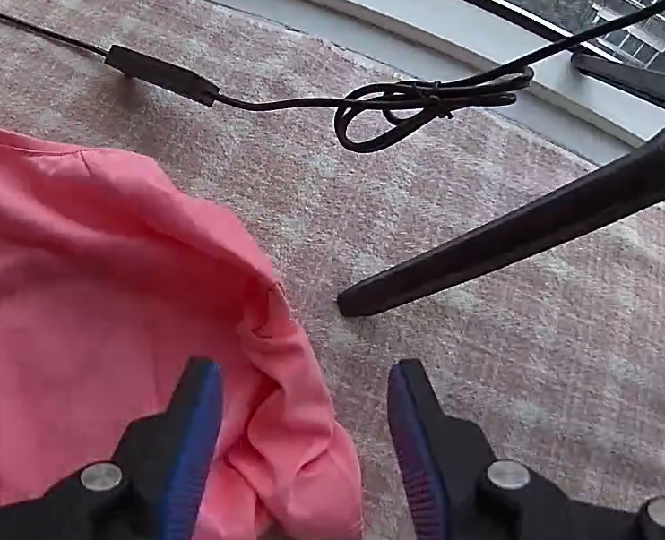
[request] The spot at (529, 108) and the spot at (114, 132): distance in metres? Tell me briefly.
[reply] About 0.237 m, straight-line.
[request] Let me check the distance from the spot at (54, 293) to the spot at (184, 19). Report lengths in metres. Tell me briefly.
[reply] Just about 0.178 m.
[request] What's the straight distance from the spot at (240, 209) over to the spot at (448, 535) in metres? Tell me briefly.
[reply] It's about 0.199 m.
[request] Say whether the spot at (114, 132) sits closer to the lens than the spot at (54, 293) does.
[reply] Nope.
